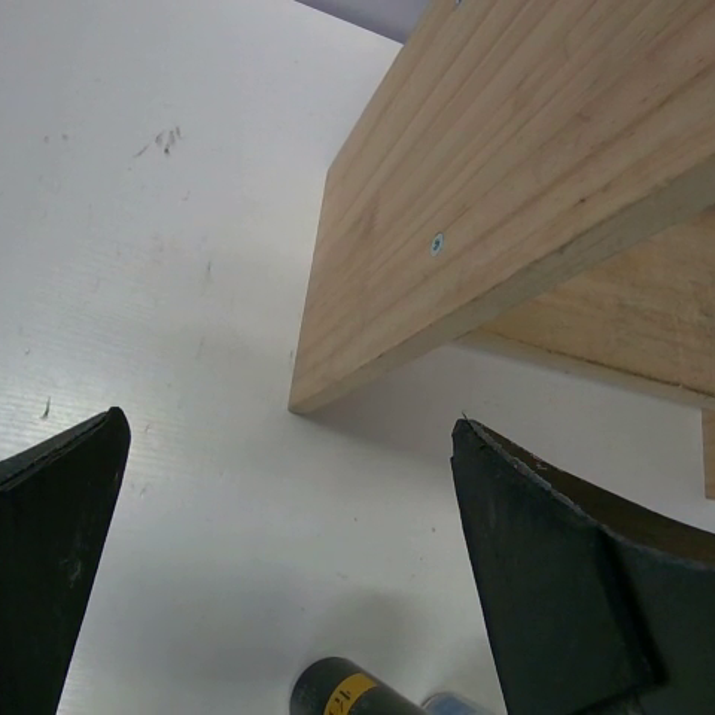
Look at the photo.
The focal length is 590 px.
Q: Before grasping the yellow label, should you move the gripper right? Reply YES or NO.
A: YES.
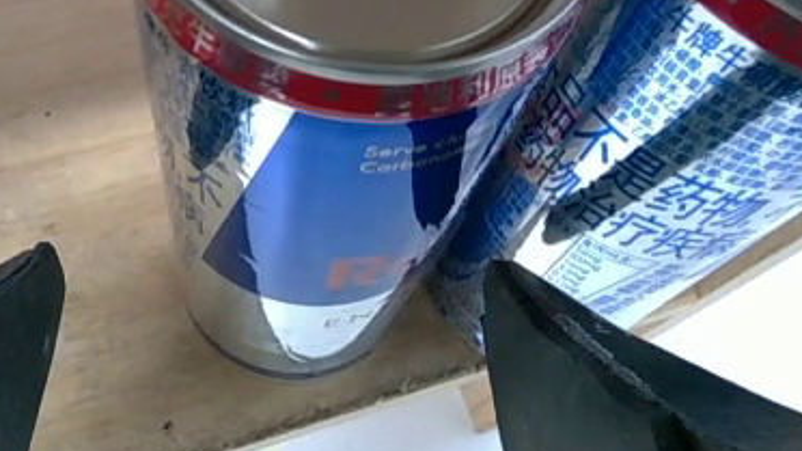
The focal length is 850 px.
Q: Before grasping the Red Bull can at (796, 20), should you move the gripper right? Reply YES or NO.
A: YES.
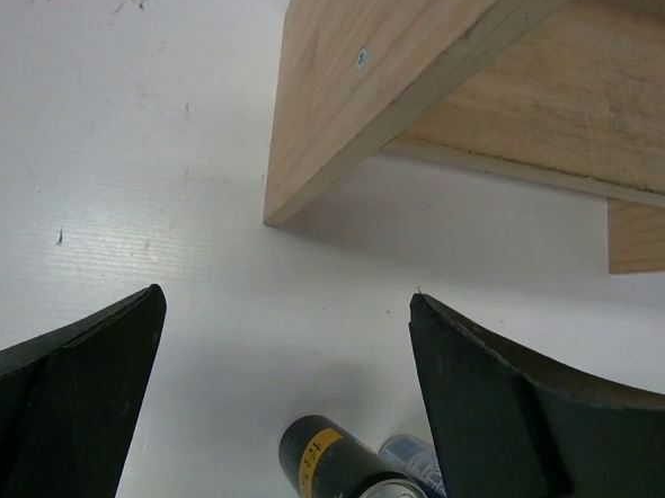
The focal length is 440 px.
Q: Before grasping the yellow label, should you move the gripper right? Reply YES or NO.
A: YES.
